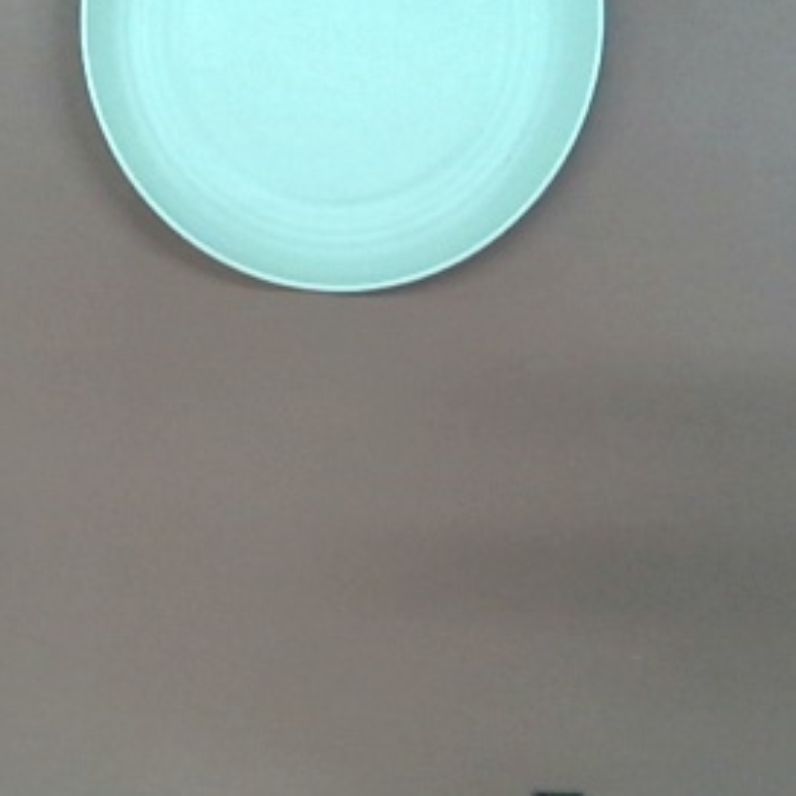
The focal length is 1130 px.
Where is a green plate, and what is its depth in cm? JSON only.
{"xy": [342, 1], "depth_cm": 50.0}
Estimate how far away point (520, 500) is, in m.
0.564
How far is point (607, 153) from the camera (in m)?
0.520
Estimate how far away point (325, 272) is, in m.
0.523
